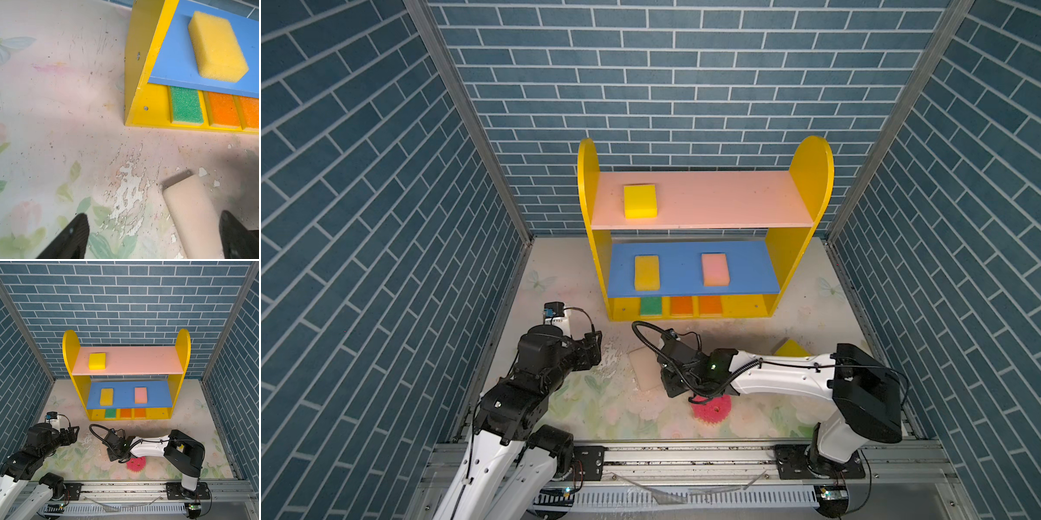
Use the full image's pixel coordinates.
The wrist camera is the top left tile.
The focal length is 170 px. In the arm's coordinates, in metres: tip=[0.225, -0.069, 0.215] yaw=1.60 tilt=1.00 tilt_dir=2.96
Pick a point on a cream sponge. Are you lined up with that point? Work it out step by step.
Cream sponge: pixel (192, 207)
Going straight down, the gripper lands at: (109, 221)
Error right in the picture: about 0.145 m
Error up in the picture: about 0.019 m
Picture right, in the arm's axes = (cos(yaw), sin(yaw)) = (cos(1.60), sin(1.60)) = (-0.029, 1.000)
Picture up, in the arm's axes = (-sin(yaw), cos(yaw)) = (-1.000, -0.029)
Move = error right * picture right + error up * picture up = 0.145 * (-0.029, 1.000) + 0.019 * (-1.000, -0.029) = (-0.023, 0.144) m
New position = tip + move = (0.225, -0.069) + (-0.023, 0.144) = (0.202, 0.075) m
Length of the move = sqrt((-0.023)^2 + 0.144^2) = 0.146 m
Lined up (within 0.02 m)? 0.146 >= 0.02, so no
